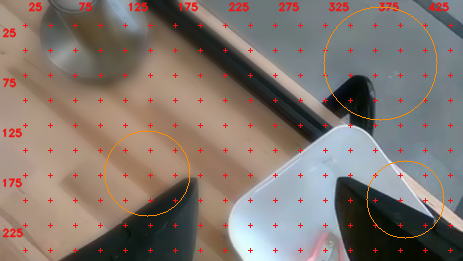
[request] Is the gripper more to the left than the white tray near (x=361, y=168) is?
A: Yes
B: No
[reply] A
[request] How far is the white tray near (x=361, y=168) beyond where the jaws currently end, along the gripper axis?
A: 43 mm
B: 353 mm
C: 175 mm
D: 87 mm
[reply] C
